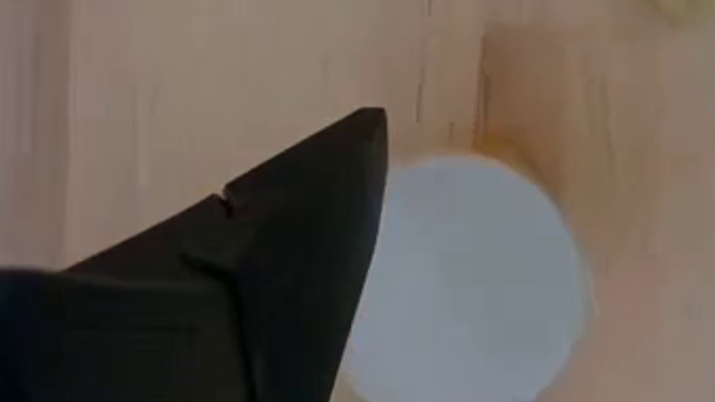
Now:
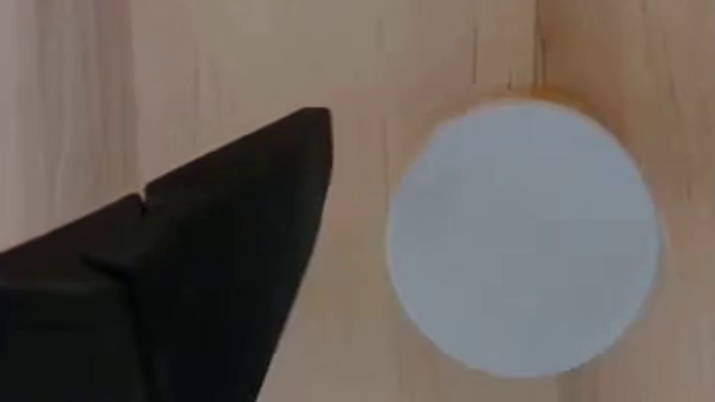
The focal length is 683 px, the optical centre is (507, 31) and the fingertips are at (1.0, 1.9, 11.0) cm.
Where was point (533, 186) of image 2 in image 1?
[468, 237]
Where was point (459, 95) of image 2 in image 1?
[403, 138]
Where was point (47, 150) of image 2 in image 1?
out of view
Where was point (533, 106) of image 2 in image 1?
[472, 158]
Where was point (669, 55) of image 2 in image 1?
[606, 108]
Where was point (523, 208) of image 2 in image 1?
[458, 259]
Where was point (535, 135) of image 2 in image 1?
[473, 188]
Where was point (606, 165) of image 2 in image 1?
[539, 220]
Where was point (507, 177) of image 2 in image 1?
[444, 228]
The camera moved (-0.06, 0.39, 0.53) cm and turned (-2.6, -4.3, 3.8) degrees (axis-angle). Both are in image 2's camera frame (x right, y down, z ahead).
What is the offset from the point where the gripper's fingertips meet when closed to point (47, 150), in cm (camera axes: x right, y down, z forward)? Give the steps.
In image 1: out of view, so can't triangulate
Depth ≈ 18.5 cm
Right of the camera = (x - centre x) · depth / focal length = (47 - 507) · 18.5 / 683 = -12.5 cm
Down from the camera = (y - centre y) · depth / focal length = (150 - 31) · 18.5 / 683 = 3.2 cm
Offset = (right, down, depth) - fingertips = (-12.5, 3.2, 18.5) - (1.0, 1.9, 11.0) = (-13.5, 1.3, 7.5) cm
Between the fingers? no
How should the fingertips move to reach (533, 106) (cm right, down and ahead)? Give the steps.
In image 1: (472, 158)
Lens distortion: small
Without the rotation = (472, 158) rotated by (2.6, 4.3, -3.8) degrees = (531, 126)
Shift in y = 126 - 106 = 20 px
Pixels from centre = 126 - 31 = 95 px
Depth = (focal length · move down - pixels from centre · move ahead) / shift = (683 · 0.39 - 95 · 0.53) / 20 = (266.37 - 50.35) / 20 = 216.02 / 20 = 10.8 cm
Right of the camera = (x - centre x) · depth / focal length = (533 - 507) · 10.8 / 683 = 0.4 cm
Down from the camera = (y - centre y) · depth / focal length = (106 - 31) · 10.8 / 683 = 1.2 cm
Offset = (right, down, depth) - fingertips = (0.4, 1.2, 10.8) - (1.0, 1.9, 11.0) = (-0.6, -0.7, -0.2) cm
Between the fingers? yes
